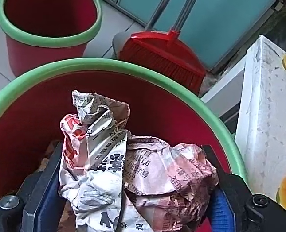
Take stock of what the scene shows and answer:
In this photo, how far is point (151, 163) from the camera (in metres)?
0.09

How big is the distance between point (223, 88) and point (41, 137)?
0.39 meters

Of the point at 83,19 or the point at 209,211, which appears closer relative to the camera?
the point at 209,211

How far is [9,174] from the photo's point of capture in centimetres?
25.3

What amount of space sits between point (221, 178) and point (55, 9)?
72.6 centimetres

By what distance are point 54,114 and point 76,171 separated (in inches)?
8.79

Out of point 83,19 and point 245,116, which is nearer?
point 245,116

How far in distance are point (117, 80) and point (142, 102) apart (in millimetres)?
43

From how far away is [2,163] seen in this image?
0.23m

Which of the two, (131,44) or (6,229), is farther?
(131,44)

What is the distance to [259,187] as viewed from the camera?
305mm

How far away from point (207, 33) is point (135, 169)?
33.67 inches

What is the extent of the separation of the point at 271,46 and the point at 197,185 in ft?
1.48

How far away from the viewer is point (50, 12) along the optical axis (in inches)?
27.43

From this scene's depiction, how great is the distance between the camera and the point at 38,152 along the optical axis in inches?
12.69

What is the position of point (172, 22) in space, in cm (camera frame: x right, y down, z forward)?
(10.2, -31.6, 88.8)

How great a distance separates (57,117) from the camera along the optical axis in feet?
1.00

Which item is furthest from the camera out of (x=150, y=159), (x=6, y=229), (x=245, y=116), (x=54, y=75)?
(x=245, y=116)

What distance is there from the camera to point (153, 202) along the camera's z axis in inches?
3.22

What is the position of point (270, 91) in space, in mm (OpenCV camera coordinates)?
(198, -32, 389)

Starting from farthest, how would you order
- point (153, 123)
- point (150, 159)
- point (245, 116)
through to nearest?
point (245, 116)
point (153, 123)
point (150, 159)

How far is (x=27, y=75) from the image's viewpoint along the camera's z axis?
0.22 meters

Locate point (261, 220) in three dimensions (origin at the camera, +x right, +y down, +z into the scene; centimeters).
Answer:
(3.6, 3.3, 7.4)
